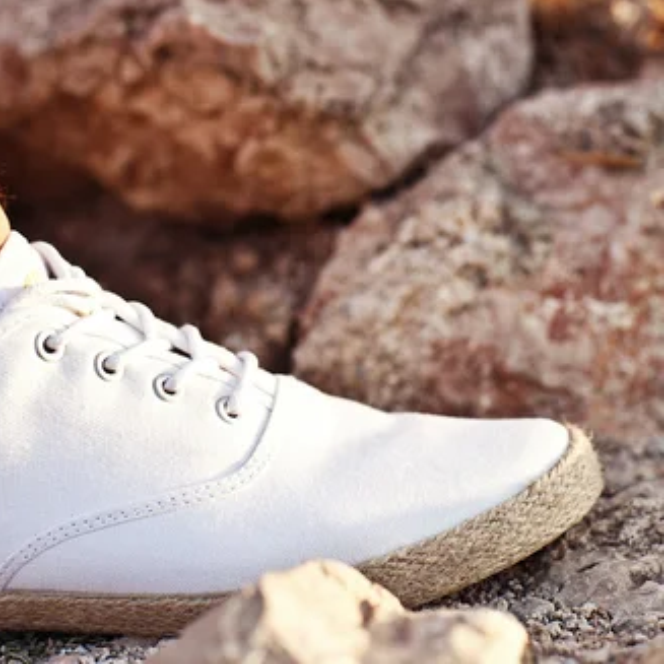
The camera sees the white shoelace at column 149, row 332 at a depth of 66.6 centimeters.
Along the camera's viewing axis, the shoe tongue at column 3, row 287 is 64.7 centimeters out.
